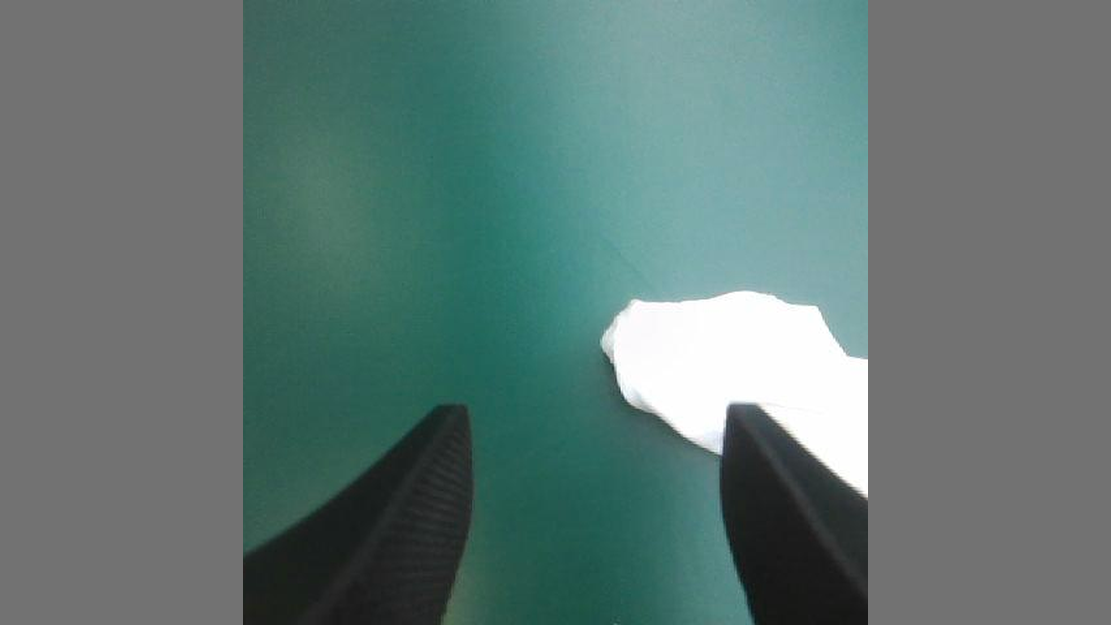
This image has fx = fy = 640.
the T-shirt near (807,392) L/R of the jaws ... Right
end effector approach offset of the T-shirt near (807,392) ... 172 mm
